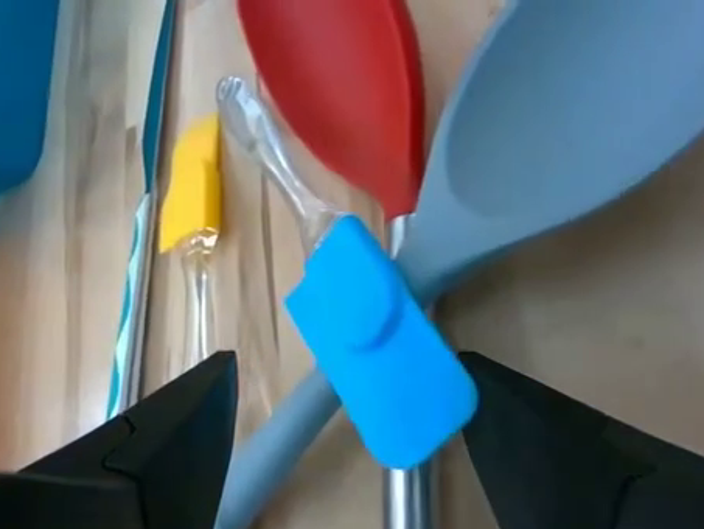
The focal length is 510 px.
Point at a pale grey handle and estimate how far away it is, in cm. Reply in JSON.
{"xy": [263, 461], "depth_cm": 14.7}
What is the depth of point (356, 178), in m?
0.144
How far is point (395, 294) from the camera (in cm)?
10.9
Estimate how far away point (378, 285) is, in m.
0.112
